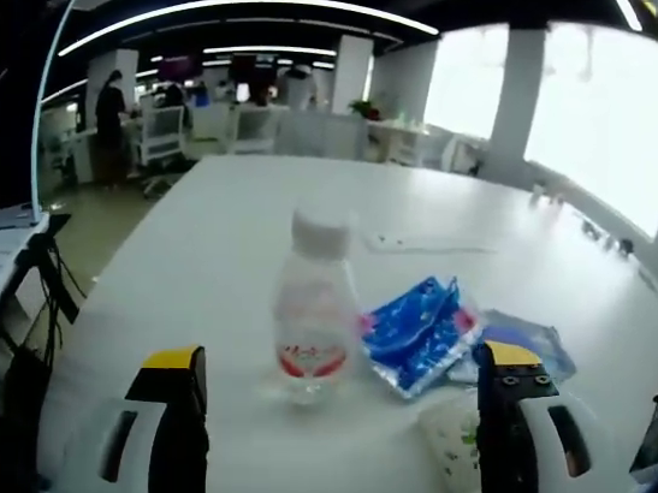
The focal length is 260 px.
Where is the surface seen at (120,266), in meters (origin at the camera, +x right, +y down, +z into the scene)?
(-0.329, 0.034, 0.304)

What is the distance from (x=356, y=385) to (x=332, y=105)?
561.4cm

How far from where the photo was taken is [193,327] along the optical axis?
251 mm

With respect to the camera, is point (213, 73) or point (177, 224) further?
point (213, 73)

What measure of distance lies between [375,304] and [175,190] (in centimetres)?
55.4

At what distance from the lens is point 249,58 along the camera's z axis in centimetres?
234.3

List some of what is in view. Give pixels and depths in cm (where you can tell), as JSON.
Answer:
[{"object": "clear plastic bottle", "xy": [312, 306]}, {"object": "paper cup", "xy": [452, 438], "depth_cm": 13.3}, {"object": "blue packet", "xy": [416, 332], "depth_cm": 23.6}, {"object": "clear bag", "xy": [527, 342]}, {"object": "white table", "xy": [225, 221], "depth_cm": 45.3}]

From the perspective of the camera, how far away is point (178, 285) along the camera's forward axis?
300 mm

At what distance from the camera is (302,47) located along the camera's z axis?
4299 millimetres

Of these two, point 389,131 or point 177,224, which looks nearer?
point 177,224

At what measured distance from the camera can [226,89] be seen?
13.890 feet

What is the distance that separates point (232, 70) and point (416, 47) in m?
3.623

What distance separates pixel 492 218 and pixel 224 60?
5.657m

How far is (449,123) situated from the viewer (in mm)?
3273

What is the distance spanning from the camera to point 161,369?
7.4cm

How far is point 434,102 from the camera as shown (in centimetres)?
352.0

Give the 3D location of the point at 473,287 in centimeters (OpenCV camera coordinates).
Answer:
(23.7, 7.0, 36.9)
